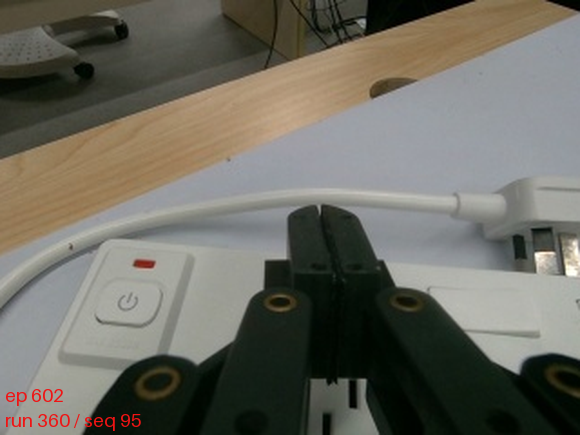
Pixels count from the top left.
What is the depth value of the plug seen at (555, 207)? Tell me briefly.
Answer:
The plug seen at (555, 207) sits about 13.4 centimeters away.
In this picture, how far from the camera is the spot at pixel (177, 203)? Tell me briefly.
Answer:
17.4 centimeters or so.
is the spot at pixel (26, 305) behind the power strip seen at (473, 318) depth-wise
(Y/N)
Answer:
Y
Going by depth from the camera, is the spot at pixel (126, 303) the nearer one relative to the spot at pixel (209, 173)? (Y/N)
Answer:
Y
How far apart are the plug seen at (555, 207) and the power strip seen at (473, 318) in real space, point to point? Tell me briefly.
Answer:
Somewhere around 5.3 centimeters.
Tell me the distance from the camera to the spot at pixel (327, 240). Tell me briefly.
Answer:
I'd say 9.2 centimeters.
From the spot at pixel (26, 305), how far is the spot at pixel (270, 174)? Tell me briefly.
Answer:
The distance is about 11.2 centimeters.
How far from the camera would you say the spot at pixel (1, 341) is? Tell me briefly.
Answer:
It's about 13.1 centimeters away.
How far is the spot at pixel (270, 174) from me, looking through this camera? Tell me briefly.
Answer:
About 18.8 centimeters.
